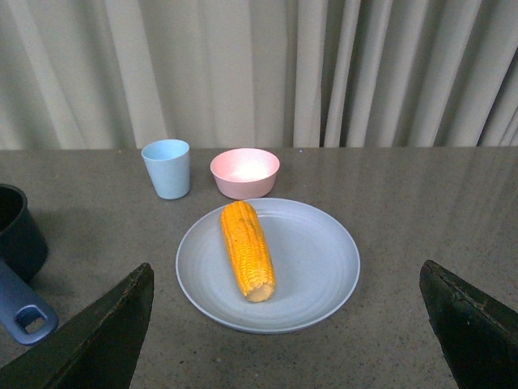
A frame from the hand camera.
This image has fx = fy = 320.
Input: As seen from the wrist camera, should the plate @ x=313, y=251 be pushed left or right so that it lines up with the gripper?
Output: left
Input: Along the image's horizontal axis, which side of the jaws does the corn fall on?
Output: left
